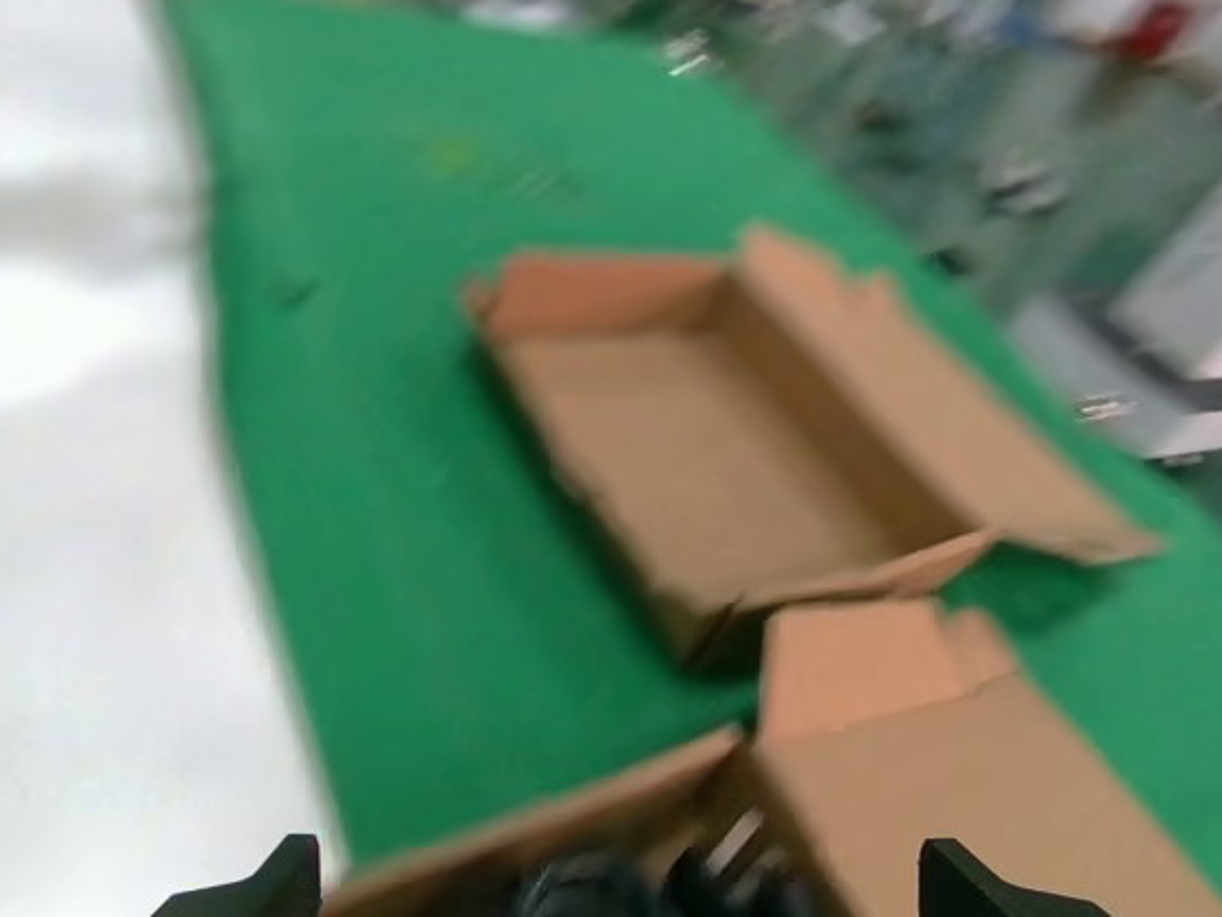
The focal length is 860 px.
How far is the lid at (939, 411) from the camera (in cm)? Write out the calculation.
Real size: about 31.4 cm
Edges: (751, 228), (1093, 561)
Apparent size = sqrt((1093 - 751)^2 + (561 - 228)^2) = 477 px
Distance from the camera = focal length * real size / apparent size = 860 * 31.4 / 477 = 56.6 cm
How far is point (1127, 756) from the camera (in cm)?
44.0
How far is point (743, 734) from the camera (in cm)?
37.7
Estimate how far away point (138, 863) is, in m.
0.272
